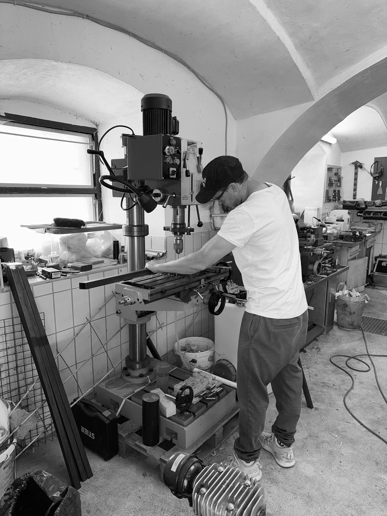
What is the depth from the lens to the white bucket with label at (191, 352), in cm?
244.7
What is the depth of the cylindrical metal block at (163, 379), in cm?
199.9
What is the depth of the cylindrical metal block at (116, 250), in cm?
240.4
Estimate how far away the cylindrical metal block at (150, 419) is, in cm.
173.5
